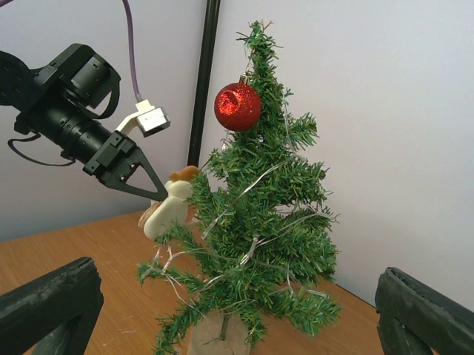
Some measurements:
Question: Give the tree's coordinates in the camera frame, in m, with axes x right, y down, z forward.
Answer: (0.032, 0.092, 0.336)

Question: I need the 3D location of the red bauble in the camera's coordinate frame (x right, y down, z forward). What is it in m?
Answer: (0.001, -0.070, 0.280)

